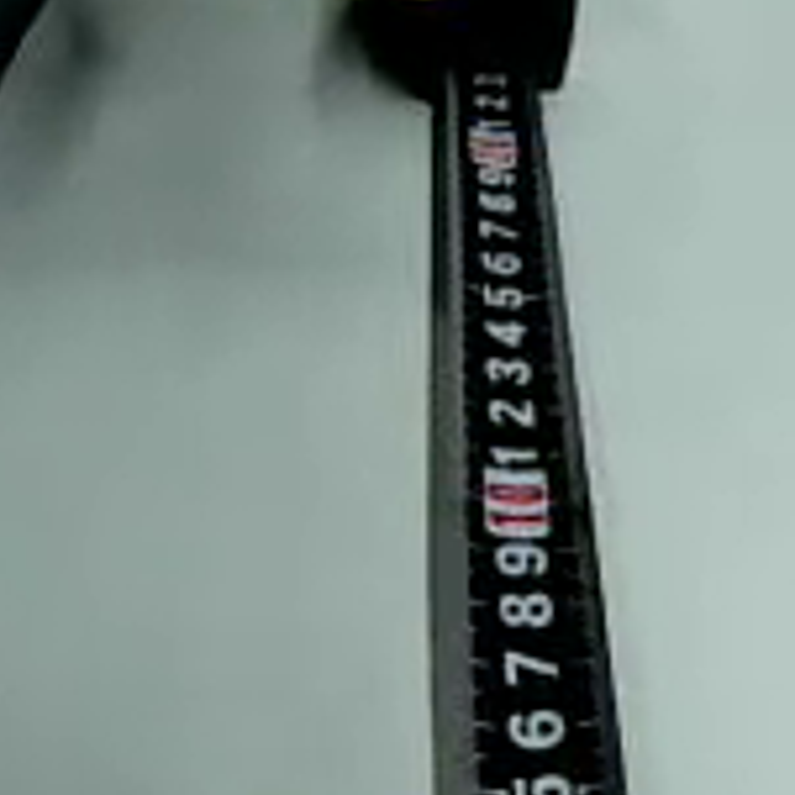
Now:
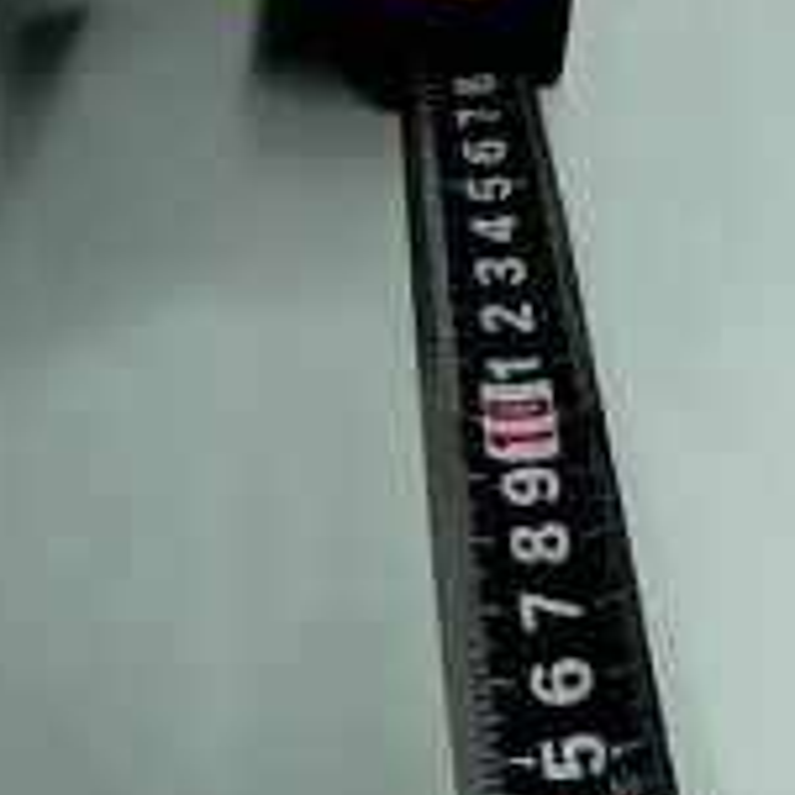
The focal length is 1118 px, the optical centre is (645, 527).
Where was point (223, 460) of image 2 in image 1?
[275, 354]
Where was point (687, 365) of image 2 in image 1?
[652, 308]
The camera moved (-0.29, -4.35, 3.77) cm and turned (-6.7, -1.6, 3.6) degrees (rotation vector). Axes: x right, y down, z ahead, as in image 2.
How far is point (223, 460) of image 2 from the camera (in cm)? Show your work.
In image 1: (275, 354)
Lens distortion: too large to triangulate
Depth by eye ~ 16.9 cm
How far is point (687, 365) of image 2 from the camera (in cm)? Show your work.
In image 1: (652, 308)
Lens distortion: small
With the camera's turn undone = (652, 308) rotated by (6.7, 1.6, -3.6) degrees = (666, 167)
Shift in y = 167 - 365 = -198 px
Pixels from centre = 167 - 527 = -360 px
Depth = (focal length * move down - pixels from centre * move ahead) / shift = (1118 * (-4.35) - (-360) * 3.77) / (-198) = (-4863.3 - (-1357.2)) / (-198) = -3506.1 / (-198) = 17.7 cm
